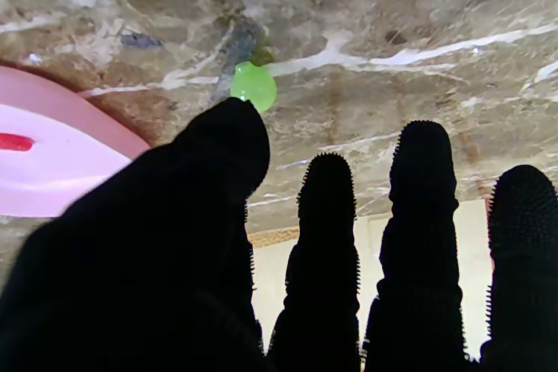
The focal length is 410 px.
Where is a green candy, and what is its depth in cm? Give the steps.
Position in the image: (252, 83)
Opposite edges: (233, 74), (275, 98)
Apparent span = √((275 - 233)² + (98 - 74)²) = 48 px
Physical span ≈ 1.9 cm
Distance from the camera = focal length · physical span / apparent span = 410 · 1.9 / 48 = 16.2 cm
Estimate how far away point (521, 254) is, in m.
0.099
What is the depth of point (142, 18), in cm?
14.1
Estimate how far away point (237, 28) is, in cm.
14.8
